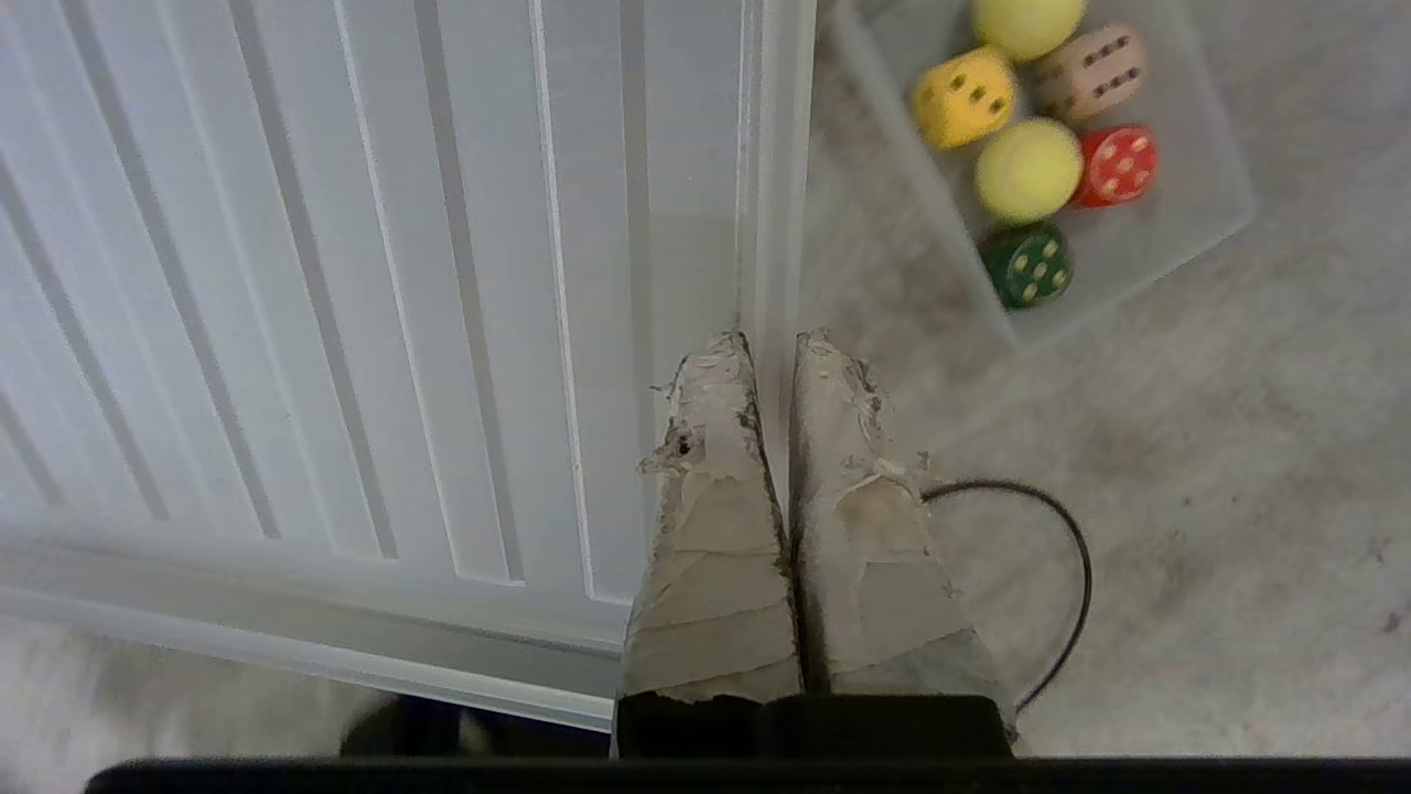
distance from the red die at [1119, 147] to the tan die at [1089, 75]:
2.0 inches
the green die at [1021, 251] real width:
2.2 inches
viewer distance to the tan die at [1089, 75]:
18.0 inches
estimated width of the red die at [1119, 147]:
1.9 inches
